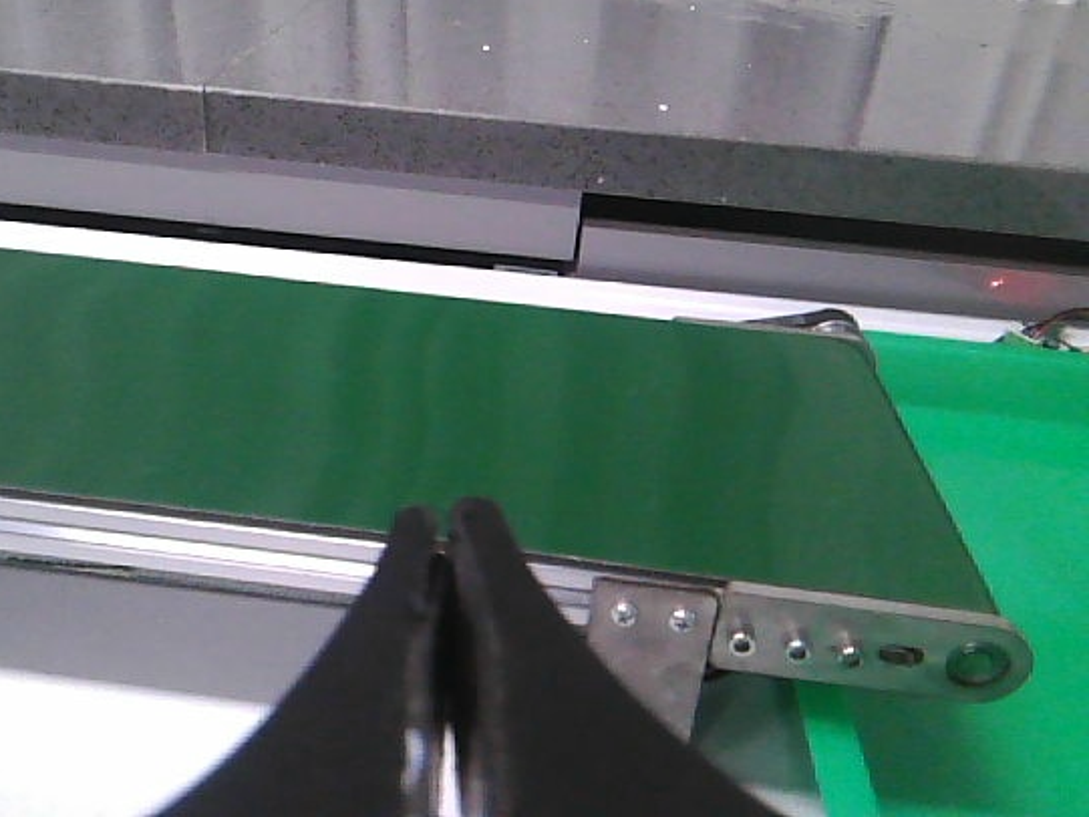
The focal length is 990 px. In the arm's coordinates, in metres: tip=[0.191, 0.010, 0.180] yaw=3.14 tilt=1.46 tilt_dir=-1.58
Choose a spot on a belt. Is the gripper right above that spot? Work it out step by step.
Belt: at (304, 395)
Going straight down, the gripper lands: below the image
Error right in the image ≈ -0.048 m
Error up in the image ≈ 0.199 m
Image right, in the arm's axes = (cos(yaw), sin(yaw)) = (cos(3.14), sin(3.14)) = (-1.000, 0.002)
Image up, in the arm's axes = (-sin(yaw), cos(yaw)) = (-0.002, -1.000)
Move = error right · image right + error up · image up = -0.048 · (-1.000, 0.002) + 0.199 · (-0.002, -1.000) = (0.048, -0.199) m
New position = tip + move = (0.191, 0.010) + (0.048, -0.199) = (0.239, -0.189) m
Length of the move = √(0.048² + (-0.199)²) = 0.205 m
Lined up (within 0.02 m)? 0.205 ≥ 0.02, so no
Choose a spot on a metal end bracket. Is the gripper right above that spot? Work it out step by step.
Metal end bracket: at (846, 638)
Going straight down, the gripper lands: below the image
Error right in the image ≈ 0.106 m
Error up in the image ≈ 0.109 m
Image right, in the arm's axes = (cos(yaw), sin(yaw)) = (cos(3.14), sin(3.14)) = (-1.000, 0.002)
Image up, in the arm's axes = (-sin(yaw), cos(yaw)) = (-0.002, -1.000)
Move = error right · image right + error up · image up = 0.106 · (-1.000, 0.002) + 0.109 · (-0.002, -1.000) = (-0.106, -0.109) m
New position = tip + move = (0.191, 0.010) + (-0.106, -0.109) = (0.085, -0.099) m
Length of the move = √((-0.106)² + (-0.109)²) = 0.152 m
Lined up (within 0.02 m)? 0.152 ≥ 0.02, so no
